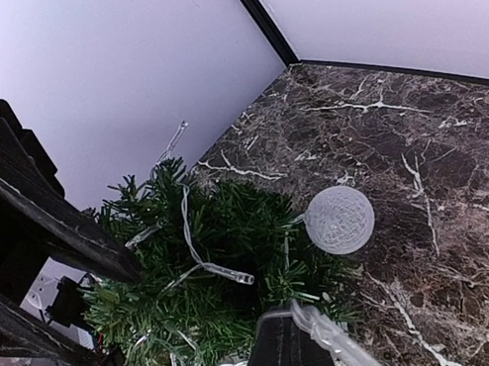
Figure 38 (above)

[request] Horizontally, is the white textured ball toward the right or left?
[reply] right
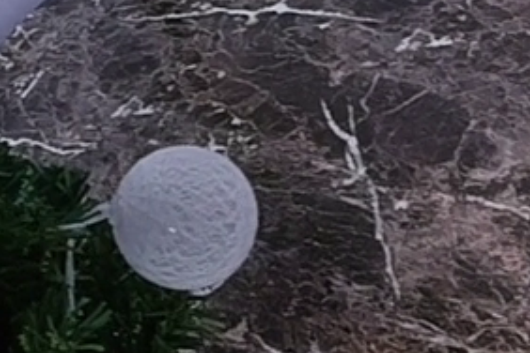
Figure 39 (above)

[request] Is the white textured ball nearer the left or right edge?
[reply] left
